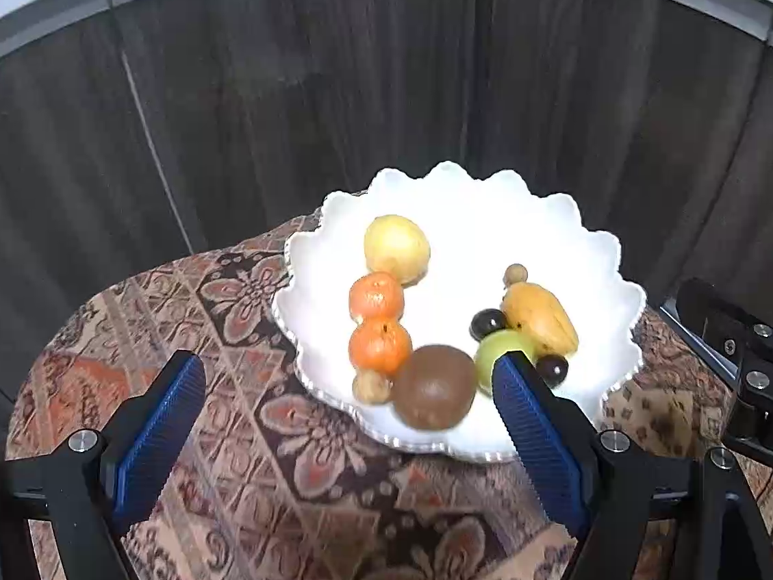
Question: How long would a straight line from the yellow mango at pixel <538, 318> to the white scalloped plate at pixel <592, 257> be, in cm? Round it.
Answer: 9

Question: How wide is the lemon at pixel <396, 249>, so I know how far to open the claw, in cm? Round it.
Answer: 6

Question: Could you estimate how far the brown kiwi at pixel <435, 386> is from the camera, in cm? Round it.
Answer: 25

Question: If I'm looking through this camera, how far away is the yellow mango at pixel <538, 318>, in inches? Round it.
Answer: 12

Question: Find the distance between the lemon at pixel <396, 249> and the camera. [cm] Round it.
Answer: 35

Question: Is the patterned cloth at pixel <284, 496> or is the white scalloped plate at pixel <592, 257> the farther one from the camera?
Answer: white scalloped plate

